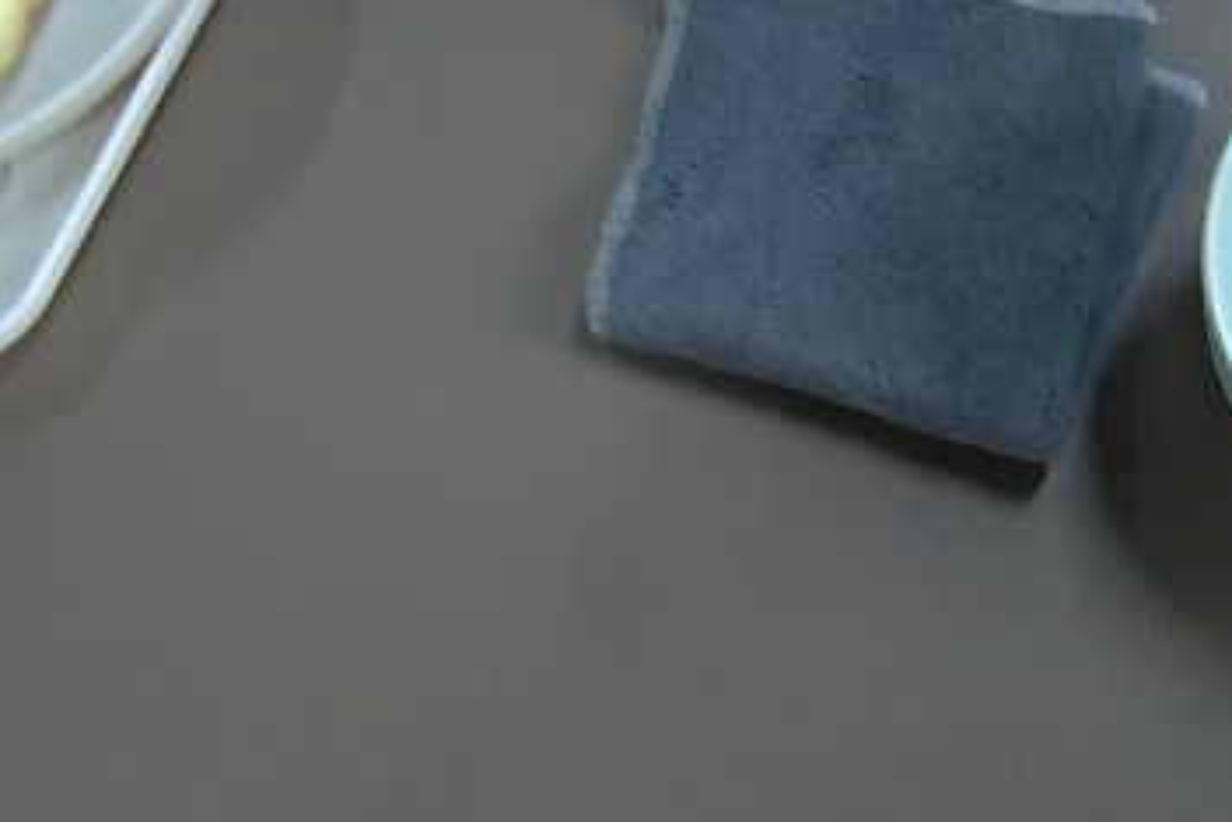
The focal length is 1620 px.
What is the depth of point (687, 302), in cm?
39.1
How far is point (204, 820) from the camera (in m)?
0.38
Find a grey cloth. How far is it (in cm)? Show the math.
Position in the image: (911, 155)
Opposite edges: (647, 106), (1141, 246)
Span in the image = sqrt((1141 - 647)**2 + (246 - 106)**2) = 513 px
Physical span ~ 13.0 cm
Depth = focal length * physical span / span in the image = 1620 * 13.0 / 513 = 41.1 cm
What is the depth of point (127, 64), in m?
0.40
